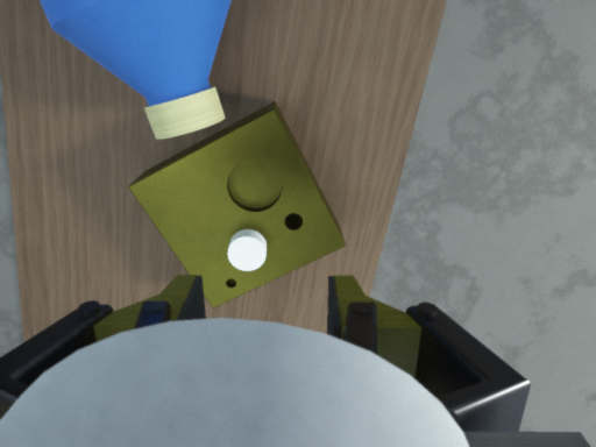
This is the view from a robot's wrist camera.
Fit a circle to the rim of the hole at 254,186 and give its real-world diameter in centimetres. 2.5
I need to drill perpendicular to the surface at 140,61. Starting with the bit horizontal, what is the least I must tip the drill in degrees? 53
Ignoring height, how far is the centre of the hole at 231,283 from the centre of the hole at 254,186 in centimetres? 5.3
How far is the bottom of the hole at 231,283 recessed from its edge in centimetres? 0.5
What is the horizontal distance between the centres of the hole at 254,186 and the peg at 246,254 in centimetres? 3.1
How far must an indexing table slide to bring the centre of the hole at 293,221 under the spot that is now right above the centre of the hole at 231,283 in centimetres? 4.6
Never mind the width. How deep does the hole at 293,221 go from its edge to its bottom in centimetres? 1.4
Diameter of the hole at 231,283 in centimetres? 0.5
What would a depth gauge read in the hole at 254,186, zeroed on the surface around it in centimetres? 0.5
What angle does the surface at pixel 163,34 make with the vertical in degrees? 51
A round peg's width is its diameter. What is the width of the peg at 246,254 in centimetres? 1.8
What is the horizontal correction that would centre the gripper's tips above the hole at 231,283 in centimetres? 4.7
